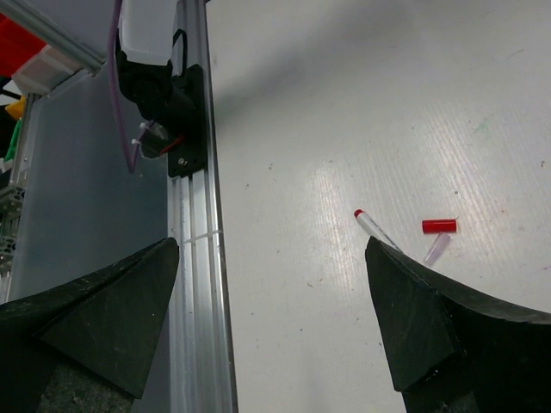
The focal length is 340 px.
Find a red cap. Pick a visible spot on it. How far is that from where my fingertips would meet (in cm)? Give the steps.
Where the fingertips would meet: at (269, 246), depth ≈ 14.9 cm
Red cap: at (431, 225), depth ≈ 33.3 cm
Forward = object depth - fingertip depth = 33.3 - 14.9 = 18.4 cm
Right of the fingertips ≈ 15.3 cm
Down from the fingertips ≈ 0.2 cm
Straight-line distance = sqrt(forward^2 + right^2 + down^2) = sqrt(18.4^2 + 15.3^2 + 0.2^2) = 23.9 cm
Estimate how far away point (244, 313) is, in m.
0.40
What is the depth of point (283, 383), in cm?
35.8
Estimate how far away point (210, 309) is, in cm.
42.6
